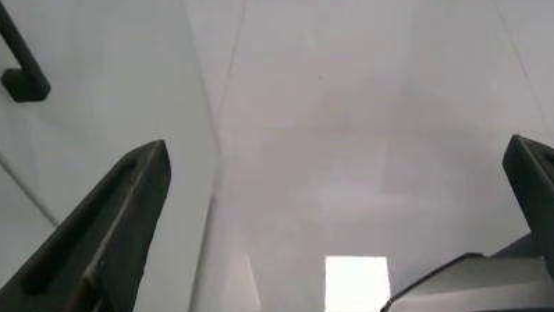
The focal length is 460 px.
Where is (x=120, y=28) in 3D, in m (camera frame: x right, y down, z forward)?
(-0.158, -0.130, 0.477)

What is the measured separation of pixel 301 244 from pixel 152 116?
411mm

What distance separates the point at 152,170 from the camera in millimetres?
112

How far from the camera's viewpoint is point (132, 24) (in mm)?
507

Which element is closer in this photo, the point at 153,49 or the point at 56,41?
the point at 56,41

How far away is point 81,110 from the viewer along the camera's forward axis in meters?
0.401

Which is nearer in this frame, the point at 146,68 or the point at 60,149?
the point at 60,149

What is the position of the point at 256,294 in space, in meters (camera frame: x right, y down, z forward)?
(-0.034, 0.244, 0.795)

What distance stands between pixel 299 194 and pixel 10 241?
0.636 m

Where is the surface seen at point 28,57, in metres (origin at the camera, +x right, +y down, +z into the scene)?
(-0.152, -0.060, 0.290)

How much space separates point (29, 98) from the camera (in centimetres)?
31.0

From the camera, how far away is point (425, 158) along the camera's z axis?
3.146 feet

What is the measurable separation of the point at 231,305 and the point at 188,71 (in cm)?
39.7

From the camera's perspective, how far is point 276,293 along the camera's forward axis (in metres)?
0.799

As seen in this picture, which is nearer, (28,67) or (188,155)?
(28,67)

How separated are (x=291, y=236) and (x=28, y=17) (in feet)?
2.035

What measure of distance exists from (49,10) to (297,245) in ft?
1.987

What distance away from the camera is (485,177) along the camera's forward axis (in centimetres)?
91.5

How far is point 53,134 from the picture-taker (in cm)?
36.0

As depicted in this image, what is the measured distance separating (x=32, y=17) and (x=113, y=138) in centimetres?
14.8

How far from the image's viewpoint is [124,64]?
1.588ft
